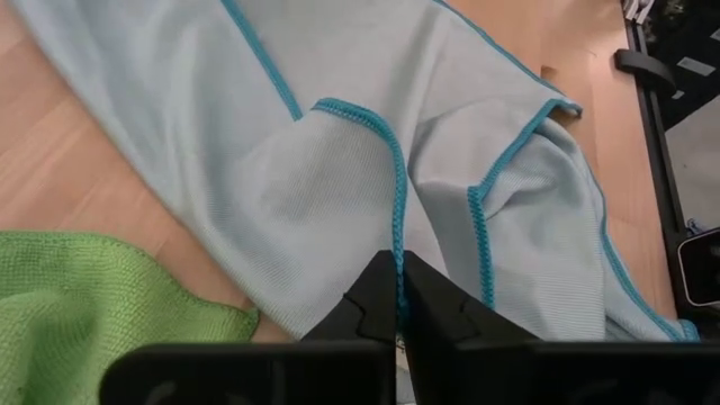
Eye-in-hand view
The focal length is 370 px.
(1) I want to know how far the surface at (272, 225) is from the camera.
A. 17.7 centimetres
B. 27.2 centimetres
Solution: A. 17.7 centimetres
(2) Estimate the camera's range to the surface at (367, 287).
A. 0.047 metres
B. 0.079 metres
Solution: B. 0.079 metres
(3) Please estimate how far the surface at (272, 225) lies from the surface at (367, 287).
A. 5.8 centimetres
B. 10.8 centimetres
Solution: B. 10.8 centimetres
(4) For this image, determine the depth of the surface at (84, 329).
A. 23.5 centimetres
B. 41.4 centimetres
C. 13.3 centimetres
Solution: C. 13.3 centimetres
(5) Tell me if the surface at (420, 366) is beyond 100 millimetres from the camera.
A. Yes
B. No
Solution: B. No
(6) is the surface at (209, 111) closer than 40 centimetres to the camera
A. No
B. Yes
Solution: B. Yes
